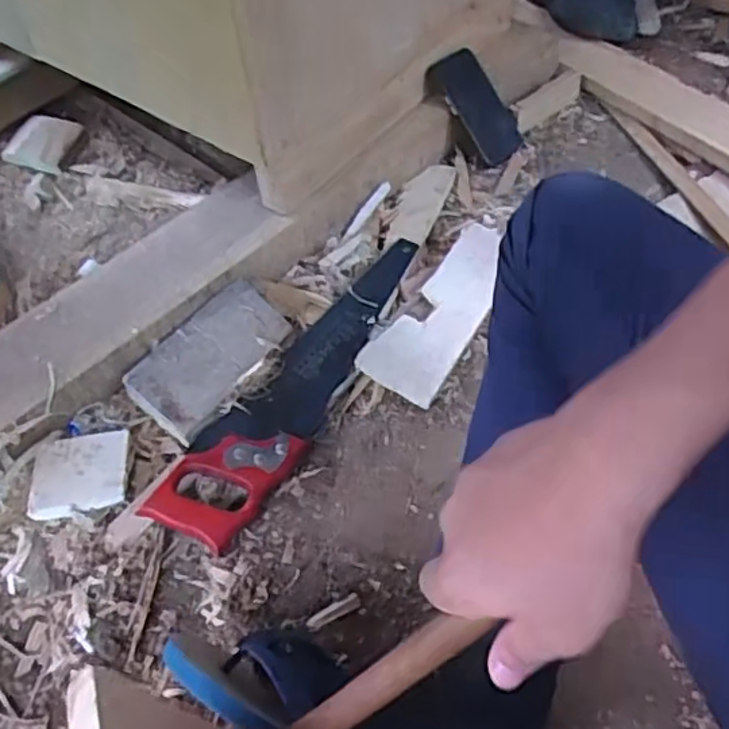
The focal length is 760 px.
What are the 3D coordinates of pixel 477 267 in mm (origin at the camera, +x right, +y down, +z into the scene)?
(124, -106, 835)

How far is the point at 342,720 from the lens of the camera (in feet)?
1.293

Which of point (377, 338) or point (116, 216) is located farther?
point (116, 216)

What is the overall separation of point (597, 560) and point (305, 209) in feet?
2.197

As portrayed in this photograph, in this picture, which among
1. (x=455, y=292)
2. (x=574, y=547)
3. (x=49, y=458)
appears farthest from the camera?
(x=455, y=292)

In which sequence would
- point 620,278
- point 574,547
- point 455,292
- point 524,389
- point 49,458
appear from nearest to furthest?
point 574,547 → point 620,278 → point 524,389 → point 49,458 → point 455,292

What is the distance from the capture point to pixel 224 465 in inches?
28.38

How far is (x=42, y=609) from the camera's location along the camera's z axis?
67.2 cm

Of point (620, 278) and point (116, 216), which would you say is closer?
point (620, 278)

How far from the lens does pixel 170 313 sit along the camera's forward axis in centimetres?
79.5

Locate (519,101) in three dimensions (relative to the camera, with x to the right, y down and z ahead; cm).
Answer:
(20.9, -35.5, 102.3)

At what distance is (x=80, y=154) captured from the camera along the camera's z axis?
1.079 m

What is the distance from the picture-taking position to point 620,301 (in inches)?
18.74

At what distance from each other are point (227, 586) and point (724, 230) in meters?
0.687

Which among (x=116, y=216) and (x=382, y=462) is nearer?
(x=382, y=462)

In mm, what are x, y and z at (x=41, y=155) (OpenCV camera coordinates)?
(-452, -292, 1059)

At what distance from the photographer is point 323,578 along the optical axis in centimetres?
67.9

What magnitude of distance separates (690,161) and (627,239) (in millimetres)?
560

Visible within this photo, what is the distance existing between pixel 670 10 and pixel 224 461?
1036 mm

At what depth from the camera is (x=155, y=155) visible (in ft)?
3.483

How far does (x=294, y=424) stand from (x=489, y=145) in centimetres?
46.5

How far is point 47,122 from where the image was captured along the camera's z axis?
3.544ft

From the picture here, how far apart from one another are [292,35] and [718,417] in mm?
656
